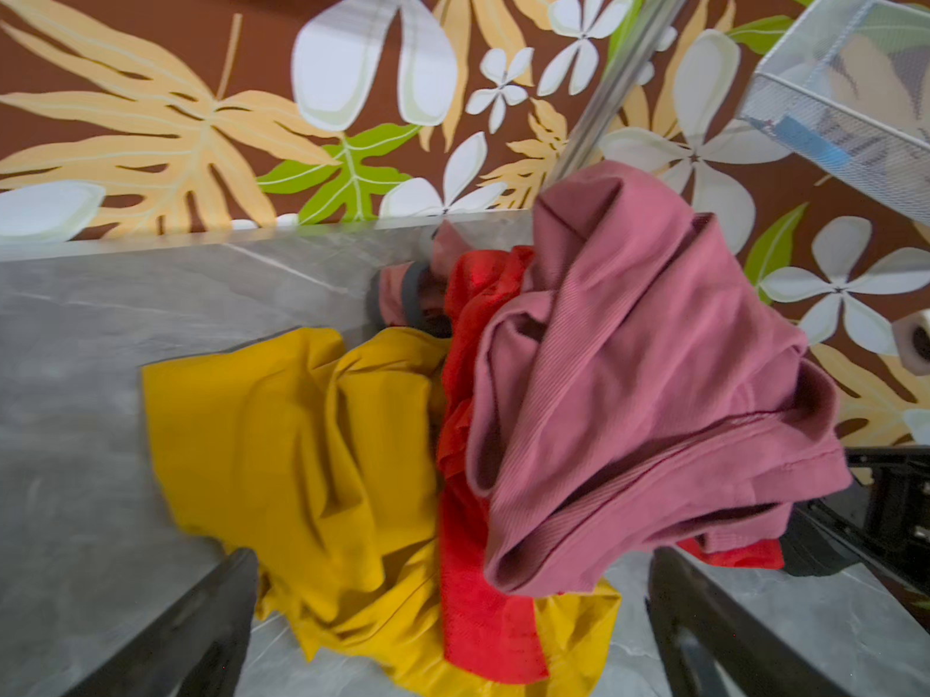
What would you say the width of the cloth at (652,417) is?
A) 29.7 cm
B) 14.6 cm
B) 14.6 cm
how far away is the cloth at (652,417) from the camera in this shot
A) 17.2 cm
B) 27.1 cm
A) 17.2 cm
